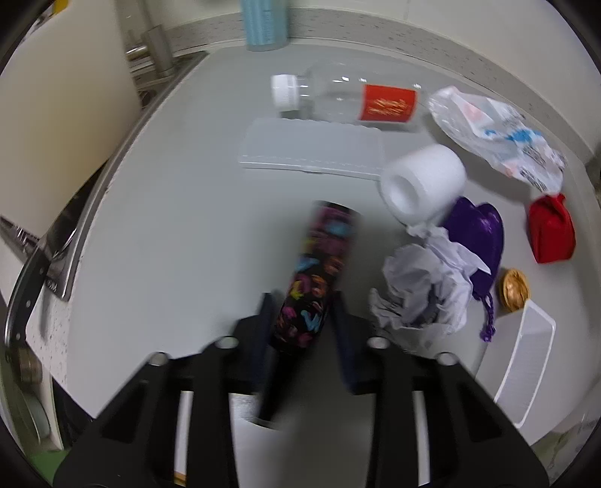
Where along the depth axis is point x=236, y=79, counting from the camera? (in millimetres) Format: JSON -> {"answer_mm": 216}
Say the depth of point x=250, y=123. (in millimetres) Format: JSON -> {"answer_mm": 183}
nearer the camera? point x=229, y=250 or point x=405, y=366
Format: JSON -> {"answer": "point x=405, y=366"}
